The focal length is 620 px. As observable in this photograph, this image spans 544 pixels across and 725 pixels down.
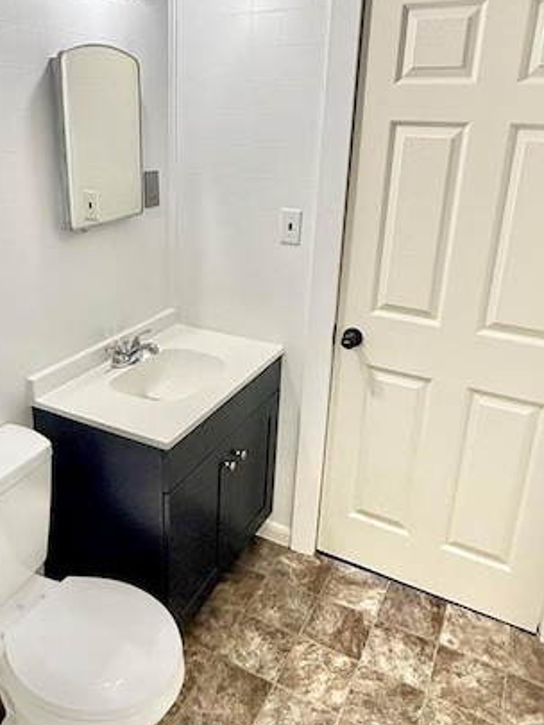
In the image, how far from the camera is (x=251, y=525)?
85.2 inches

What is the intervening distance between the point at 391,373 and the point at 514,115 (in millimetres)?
795

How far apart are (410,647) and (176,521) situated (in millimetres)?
863

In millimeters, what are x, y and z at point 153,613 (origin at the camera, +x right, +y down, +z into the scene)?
(-290, 578, 1486)

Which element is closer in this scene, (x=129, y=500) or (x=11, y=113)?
(x=11, y=113)

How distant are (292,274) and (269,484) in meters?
0.75

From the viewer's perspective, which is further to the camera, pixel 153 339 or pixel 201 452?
pixel 153 339

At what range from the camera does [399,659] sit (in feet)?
6.39

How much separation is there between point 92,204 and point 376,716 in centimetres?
157

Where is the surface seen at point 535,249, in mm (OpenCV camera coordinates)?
(672, -305, 1679)

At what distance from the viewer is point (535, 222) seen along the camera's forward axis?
5.43 ft

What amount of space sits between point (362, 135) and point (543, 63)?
0.46m

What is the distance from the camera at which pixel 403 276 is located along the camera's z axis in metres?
1.84

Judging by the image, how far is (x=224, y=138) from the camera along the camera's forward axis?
1898 mm

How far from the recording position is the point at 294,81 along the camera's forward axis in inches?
69.3

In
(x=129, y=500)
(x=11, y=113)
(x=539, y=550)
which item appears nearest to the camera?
(x=11, y=113)

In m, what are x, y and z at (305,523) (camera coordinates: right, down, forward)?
(0.10, 0.55, 2.26)

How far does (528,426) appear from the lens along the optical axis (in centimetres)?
186

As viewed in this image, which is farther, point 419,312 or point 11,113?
point 419,312

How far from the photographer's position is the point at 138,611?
4.86 ft

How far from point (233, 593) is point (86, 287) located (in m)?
1.12

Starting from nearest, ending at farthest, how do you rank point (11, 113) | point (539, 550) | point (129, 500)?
point (11, 113) → point (129, 500) → point (539, 550)

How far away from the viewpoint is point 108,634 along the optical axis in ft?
4.65
